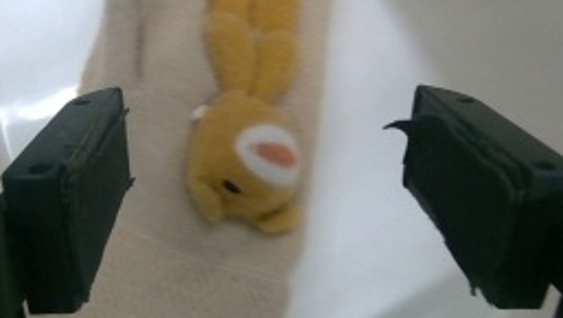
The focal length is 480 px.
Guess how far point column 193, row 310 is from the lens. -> 7.1 in
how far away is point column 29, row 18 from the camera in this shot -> 7.8 in
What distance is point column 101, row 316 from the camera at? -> 6.8 in
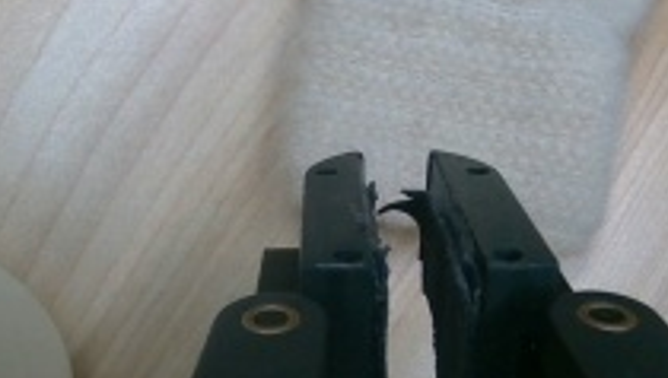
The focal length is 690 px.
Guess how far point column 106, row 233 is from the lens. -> 6.1 in
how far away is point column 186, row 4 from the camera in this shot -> 6.6 in
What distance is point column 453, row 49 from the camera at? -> 6.8 in
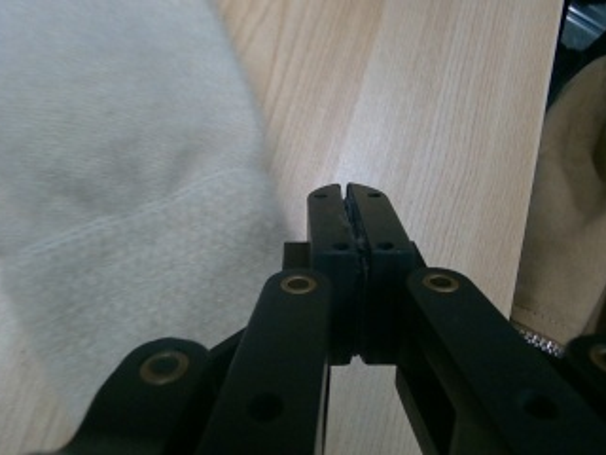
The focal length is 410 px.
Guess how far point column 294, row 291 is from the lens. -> 2.9 in
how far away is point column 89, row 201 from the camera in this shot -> 4.4 in
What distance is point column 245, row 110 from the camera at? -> 5.2 in
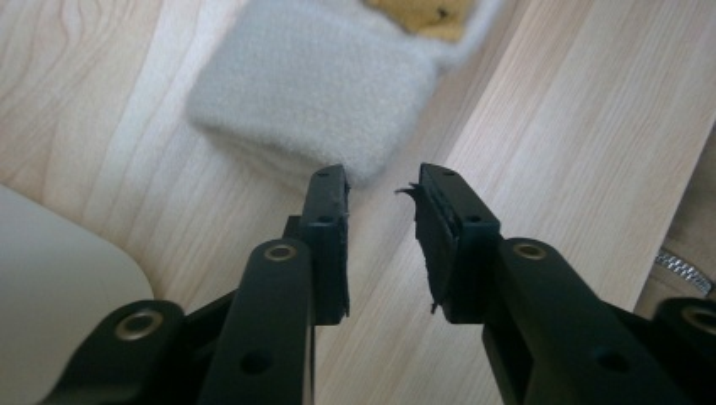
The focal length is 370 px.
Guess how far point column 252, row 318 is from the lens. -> 2.3 in
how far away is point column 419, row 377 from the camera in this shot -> 6.1 in
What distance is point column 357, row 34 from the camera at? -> 5.5 in
